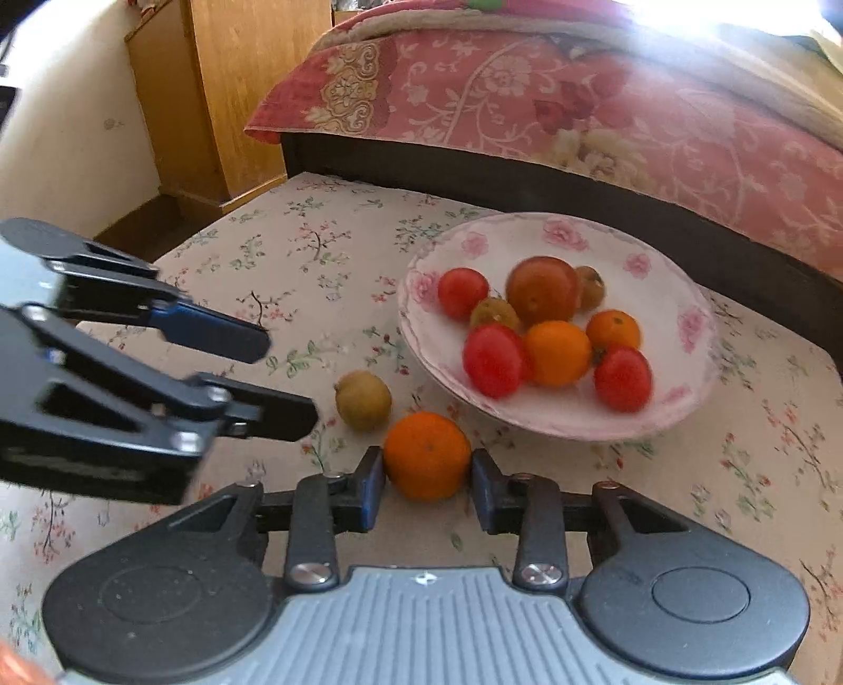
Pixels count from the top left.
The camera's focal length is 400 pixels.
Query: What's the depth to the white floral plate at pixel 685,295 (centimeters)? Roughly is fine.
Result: 20 centimeters from the camera.
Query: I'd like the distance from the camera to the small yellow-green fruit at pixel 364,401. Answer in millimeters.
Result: Looks like 174 millimeters.
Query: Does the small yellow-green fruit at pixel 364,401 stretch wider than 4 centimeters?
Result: No
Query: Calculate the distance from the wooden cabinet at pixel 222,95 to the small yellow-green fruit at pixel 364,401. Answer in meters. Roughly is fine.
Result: Looks like 0.76 meters.
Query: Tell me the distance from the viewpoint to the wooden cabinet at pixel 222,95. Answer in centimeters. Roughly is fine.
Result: About 56 centimeters.
